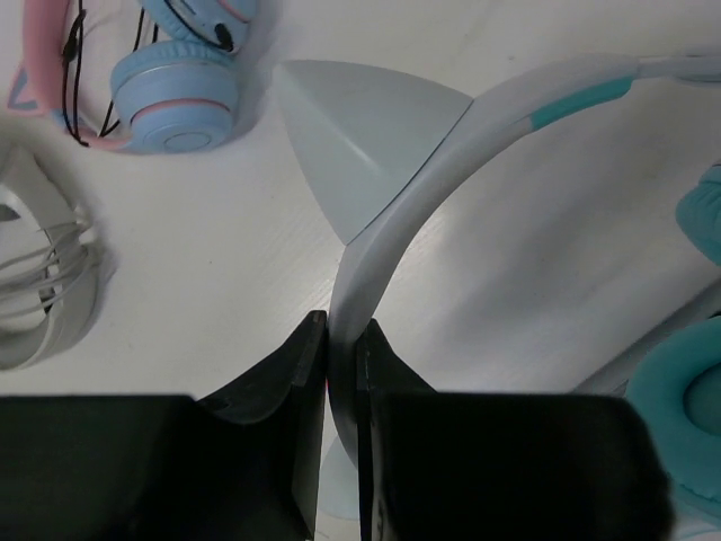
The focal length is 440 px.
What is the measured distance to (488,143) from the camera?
106mm

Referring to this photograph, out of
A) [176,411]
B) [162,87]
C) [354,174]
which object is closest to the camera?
[176,411]

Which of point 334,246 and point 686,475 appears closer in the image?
point 686,475

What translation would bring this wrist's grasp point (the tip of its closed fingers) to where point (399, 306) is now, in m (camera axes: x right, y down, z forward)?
(0.035, 0.007, 0.186)

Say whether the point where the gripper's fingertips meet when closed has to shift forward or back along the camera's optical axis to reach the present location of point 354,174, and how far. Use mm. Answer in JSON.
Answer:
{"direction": "back", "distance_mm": 34}

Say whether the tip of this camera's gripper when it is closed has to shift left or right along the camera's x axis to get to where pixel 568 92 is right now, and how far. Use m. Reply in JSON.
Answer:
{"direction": "right", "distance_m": 0.056}

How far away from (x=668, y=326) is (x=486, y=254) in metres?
0.128

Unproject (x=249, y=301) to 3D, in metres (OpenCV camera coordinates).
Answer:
(-0.092, 0.022, 0.366)

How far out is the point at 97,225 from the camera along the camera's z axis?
15.45 inches

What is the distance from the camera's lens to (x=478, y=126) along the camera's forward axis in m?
0.107

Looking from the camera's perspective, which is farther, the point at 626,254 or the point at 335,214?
the point at 626,254

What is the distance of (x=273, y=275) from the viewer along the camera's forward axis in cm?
35.7

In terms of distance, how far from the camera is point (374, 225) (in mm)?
118

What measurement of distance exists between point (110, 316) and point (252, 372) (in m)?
0.372

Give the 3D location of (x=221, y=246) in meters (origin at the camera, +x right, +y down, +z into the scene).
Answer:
(-0.115, -0.023, 0.365)

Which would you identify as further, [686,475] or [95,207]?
[95,207]

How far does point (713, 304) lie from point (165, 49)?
1.268ft

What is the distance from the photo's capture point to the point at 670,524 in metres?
0.031

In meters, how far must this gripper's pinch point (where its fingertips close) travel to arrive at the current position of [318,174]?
0.051

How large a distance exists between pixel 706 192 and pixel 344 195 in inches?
4.55

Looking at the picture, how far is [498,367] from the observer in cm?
32.3

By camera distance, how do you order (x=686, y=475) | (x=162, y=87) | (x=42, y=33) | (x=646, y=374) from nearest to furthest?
1. (x=686, y=475)
2. (x=646, y=374)
3. (x=162, y=87)
4. (x=42, y=33)

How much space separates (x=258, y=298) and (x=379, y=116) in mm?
272

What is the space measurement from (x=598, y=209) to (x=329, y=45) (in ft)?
0.721

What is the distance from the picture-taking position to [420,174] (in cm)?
10.8

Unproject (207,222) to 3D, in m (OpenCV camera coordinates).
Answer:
(-0.126, -0.043, 0.365)

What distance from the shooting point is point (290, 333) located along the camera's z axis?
361mm
